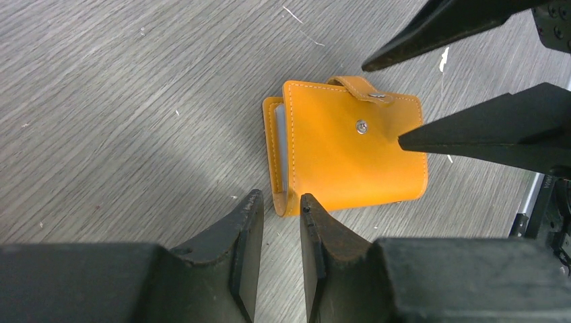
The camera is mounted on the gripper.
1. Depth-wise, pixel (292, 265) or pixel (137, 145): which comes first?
pixel (137, 145)
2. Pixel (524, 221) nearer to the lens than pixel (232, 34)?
no
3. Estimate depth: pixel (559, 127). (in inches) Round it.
5
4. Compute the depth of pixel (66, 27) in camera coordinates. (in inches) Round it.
6
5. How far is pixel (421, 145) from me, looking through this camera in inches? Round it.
6
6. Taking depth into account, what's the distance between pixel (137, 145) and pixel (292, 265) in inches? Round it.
4
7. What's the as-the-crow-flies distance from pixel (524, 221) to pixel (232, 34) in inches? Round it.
12
